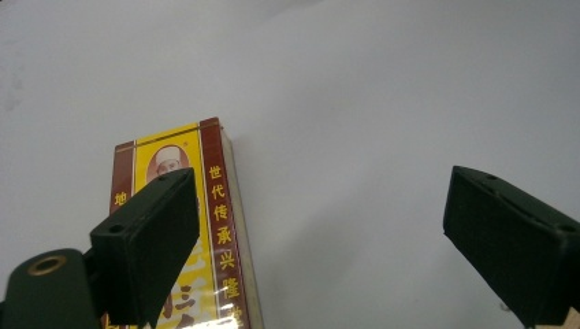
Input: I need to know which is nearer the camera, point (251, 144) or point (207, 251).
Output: I'd say point (207, 251).
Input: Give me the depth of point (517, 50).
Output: 7.5 inches, roughly.
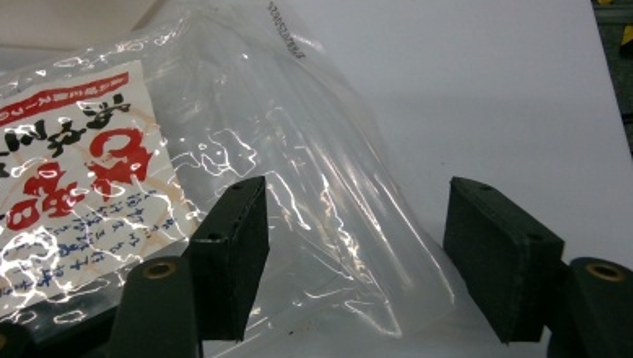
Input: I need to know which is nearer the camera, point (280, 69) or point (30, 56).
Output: I'd say point (280, 69).
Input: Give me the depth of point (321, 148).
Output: 5.4 inches, roughly.
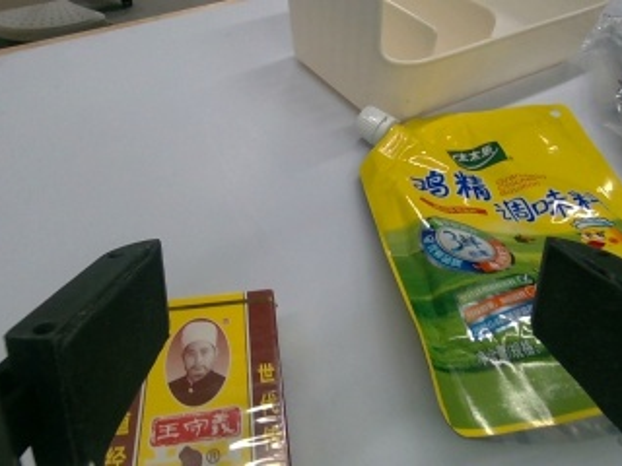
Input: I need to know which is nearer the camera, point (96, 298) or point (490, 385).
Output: I'd say point (96, 298).
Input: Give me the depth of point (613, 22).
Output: 15.1 inches, roughly.
